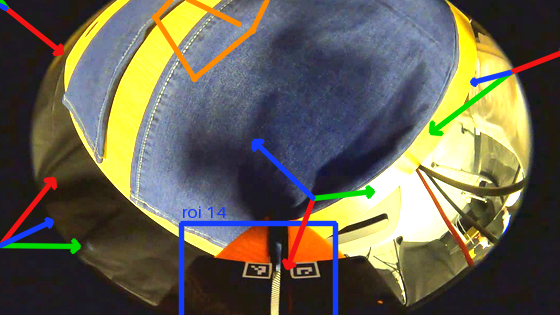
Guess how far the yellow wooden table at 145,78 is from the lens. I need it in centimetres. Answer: About 8.3 cm
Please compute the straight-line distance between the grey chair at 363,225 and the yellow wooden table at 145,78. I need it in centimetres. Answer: About 33.0 cm
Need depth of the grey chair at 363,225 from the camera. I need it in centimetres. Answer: About 22.1 cm
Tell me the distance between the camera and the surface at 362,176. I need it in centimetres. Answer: About 10.3 cm
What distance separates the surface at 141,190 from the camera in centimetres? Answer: About 12.0 cm
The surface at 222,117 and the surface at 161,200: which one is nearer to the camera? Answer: The surface at 222,117
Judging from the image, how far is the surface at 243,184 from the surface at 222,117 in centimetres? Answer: About 5.3 cm
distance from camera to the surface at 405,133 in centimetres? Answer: About 8.9 cm
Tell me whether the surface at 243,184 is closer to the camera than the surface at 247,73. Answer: No
